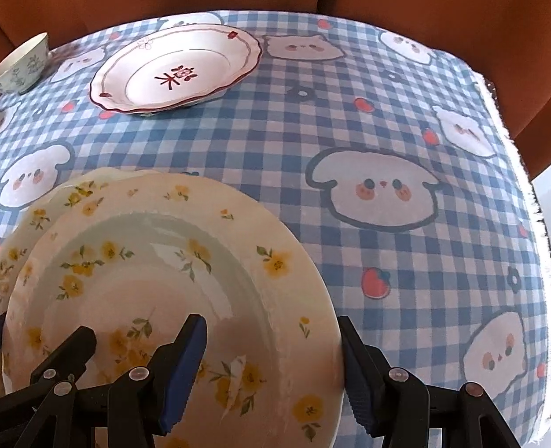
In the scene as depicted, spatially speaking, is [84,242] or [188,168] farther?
[188,168]

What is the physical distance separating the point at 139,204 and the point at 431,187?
0.768 ft

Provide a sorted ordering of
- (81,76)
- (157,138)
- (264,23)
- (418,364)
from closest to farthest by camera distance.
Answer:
(418,364), (157,138), (81,76), (264,23)

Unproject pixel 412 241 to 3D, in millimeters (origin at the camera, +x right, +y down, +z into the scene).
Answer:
(108, 12, 195)

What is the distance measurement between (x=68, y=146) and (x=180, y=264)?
20.8 centimetres

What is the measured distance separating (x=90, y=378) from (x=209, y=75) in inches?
11.07

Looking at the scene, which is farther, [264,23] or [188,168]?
[264,23]

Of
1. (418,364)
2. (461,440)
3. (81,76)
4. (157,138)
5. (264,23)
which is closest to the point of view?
(461,440)

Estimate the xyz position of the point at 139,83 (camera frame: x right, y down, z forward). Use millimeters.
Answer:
(-146, -160, 243)

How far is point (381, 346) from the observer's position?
0.16m

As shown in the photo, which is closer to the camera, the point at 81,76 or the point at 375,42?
the point at 81,76

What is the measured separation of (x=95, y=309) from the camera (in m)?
0.12

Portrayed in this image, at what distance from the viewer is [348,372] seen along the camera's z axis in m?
0.09

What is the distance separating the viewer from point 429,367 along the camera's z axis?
155mm

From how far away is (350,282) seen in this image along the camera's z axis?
0.582 feet

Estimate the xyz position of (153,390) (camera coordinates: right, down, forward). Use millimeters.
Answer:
(-36, 49, 63)

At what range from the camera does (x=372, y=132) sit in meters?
0.24

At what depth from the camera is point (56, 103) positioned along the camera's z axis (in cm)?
24.3

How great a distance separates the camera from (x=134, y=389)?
60mm

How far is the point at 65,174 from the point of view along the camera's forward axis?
19.7 cm

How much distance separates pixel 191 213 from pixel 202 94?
124 mm

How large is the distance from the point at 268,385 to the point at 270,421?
0.02m

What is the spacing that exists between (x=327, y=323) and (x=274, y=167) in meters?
0.14
